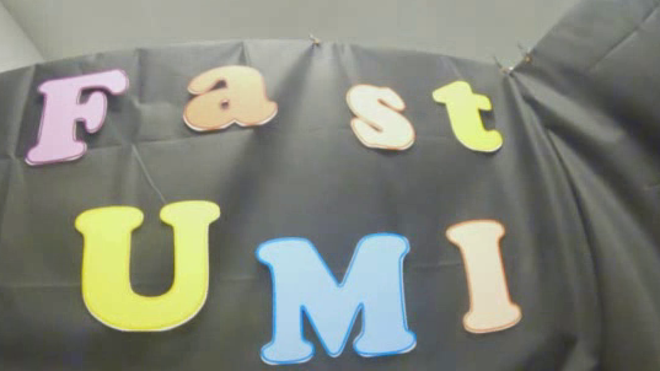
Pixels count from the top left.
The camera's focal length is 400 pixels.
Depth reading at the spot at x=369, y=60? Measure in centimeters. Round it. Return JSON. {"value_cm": 129}
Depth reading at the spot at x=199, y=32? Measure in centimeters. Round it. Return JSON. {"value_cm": 230}
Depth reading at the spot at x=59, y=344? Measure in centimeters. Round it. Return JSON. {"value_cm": 66}
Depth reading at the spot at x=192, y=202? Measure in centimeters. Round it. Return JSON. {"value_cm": 90}
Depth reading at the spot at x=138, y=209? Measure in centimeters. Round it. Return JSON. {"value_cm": 86}
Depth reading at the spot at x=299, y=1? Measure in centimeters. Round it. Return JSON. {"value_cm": 218}
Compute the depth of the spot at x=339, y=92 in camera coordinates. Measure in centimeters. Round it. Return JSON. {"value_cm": 117}
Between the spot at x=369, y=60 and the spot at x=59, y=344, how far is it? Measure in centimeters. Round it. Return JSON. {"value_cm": 131}
